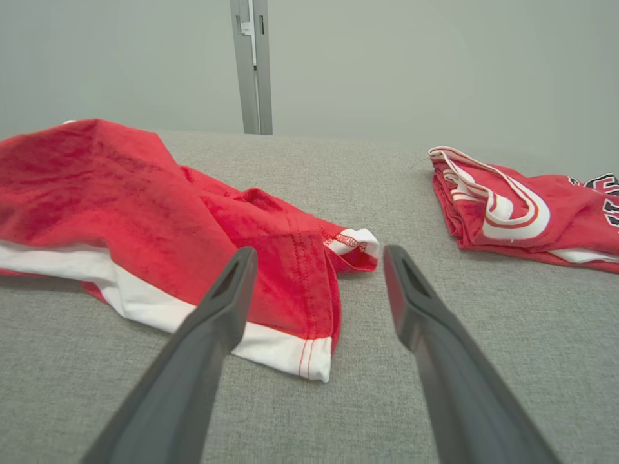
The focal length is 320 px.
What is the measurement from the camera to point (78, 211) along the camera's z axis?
21.9 centimetres

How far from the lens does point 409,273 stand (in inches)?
3.62

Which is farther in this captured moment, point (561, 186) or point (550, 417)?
point (561, 186)

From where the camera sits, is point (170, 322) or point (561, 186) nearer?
point (170, 322)

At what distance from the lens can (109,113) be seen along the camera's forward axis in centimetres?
79.5

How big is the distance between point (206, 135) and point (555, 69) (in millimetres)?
746

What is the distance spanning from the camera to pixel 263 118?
0.795m

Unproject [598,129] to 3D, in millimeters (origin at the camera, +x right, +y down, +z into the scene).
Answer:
(687, -245, 733)

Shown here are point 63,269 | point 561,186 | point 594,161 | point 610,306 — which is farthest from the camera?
point 594,161

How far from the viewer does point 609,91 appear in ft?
2.236

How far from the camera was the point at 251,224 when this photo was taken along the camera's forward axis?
201 millimetres

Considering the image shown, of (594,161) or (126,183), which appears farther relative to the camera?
(594,161)

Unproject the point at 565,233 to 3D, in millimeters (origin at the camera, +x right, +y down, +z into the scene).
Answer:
(206, 1, 252)

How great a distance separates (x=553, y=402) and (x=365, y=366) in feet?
0.353

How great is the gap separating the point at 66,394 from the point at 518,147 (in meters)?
0.939

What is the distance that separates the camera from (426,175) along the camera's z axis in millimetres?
372

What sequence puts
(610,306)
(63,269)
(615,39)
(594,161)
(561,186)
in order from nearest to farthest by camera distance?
(63,269) → (610,306) → (561,186) → (615,39) → (594,161)

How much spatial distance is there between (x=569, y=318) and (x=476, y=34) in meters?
0.662

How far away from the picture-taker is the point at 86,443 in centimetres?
15.8

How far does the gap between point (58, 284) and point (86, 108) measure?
783 mm

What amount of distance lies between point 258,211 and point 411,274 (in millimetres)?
135

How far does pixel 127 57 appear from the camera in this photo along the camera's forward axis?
71.7 cm

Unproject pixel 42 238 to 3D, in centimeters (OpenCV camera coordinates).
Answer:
(-18.5, 0.4, 21.3)
